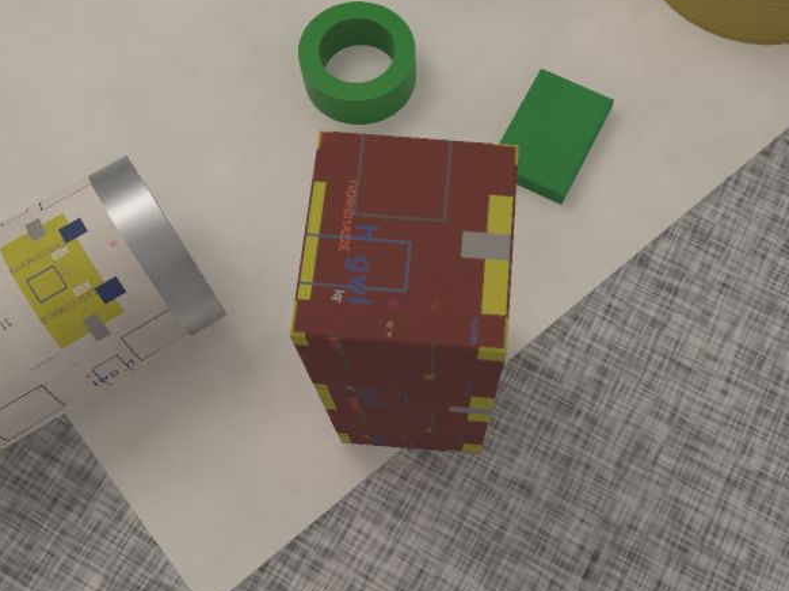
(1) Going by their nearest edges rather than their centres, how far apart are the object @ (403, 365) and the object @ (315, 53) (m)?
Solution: 0.081 m
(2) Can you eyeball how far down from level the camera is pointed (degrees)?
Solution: 70 degrees
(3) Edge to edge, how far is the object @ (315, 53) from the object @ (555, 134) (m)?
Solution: 0.046 m
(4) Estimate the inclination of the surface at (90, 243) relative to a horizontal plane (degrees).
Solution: 7 degrees
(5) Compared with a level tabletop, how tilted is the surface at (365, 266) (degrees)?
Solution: 0 degrees
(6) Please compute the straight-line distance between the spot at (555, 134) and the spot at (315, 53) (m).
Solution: 0.106 m
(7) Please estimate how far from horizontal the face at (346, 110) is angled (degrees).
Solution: 90 degrees
